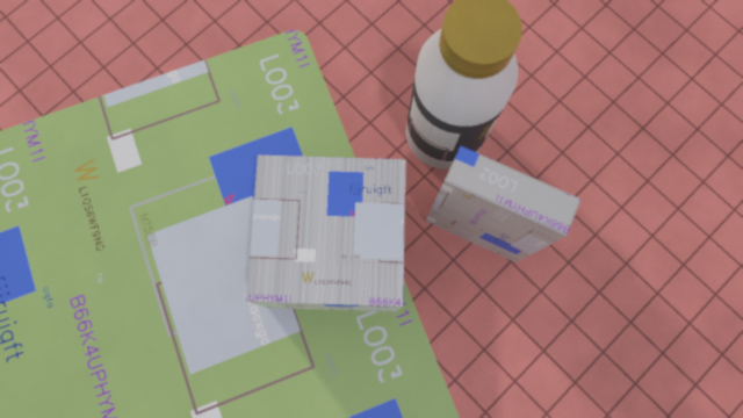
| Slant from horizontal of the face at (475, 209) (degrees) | 90 |
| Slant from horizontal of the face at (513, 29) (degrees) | 0 |
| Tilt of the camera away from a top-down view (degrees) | 13 |
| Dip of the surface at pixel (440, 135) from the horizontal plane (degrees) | 90 |
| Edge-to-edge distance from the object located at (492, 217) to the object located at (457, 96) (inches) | 0.6 |
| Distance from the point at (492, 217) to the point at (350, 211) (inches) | 2.5 |
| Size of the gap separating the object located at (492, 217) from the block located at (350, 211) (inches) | 0.6 |
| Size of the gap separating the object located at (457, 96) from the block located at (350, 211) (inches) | 0.8 |
